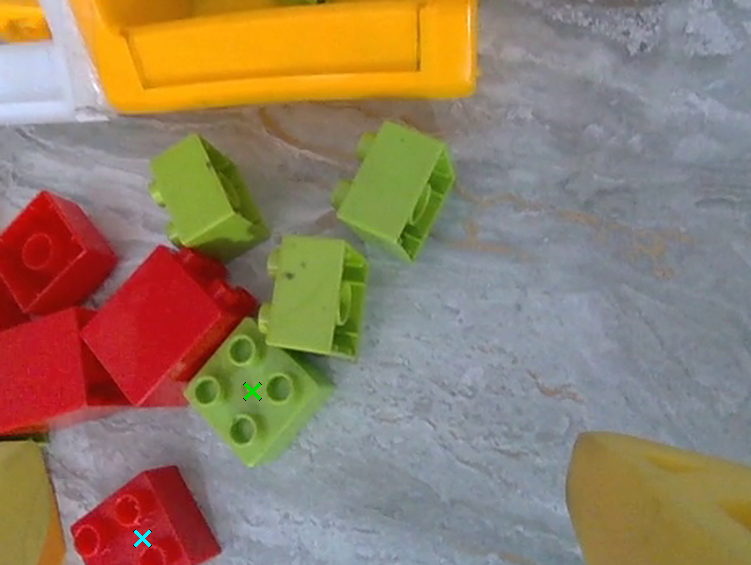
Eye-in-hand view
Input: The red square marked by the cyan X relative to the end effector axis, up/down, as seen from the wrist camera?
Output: Down: 90 millimeters.
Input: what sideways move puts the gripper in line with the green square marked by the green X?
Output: Left: 15 millimeters.
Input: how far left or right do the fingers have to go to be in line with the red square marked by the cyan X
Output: Left: 48 millimeters.
